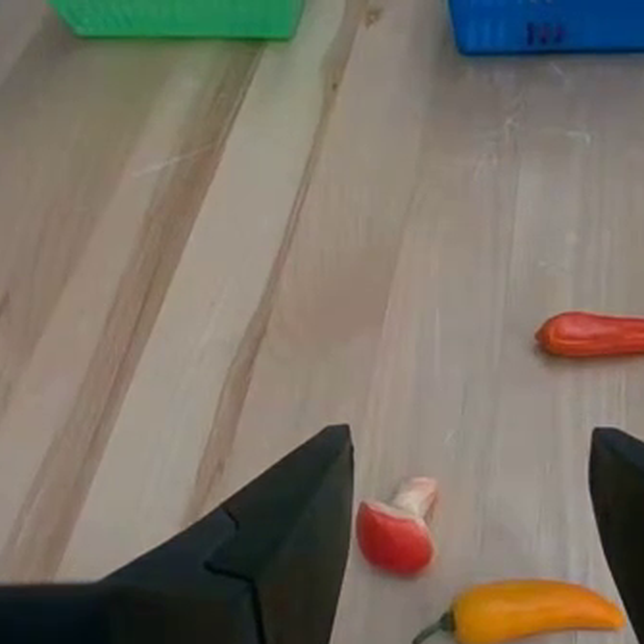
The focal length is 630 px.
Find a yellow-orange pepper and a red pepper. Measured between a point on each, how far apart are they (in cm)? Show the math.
Yellow-orange pepper: pixel (527, 614), depth: about 18.2 cm
Red pepper: pixel (616, 337), depth: about 22.6 cm
Difference across the image: about 9.1 cm
Depth difference = 22.6 - 18.2 = 4.4 cm
Straight-line distance = sqrt(difference across the image^2 + depth difference^2) = sqrt(9.1^2 + 4.4^2) = 10.1 cm
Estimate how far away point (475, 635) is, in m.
0.181
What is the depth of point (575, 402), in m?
0.224
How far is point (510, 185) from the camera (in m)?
0.275
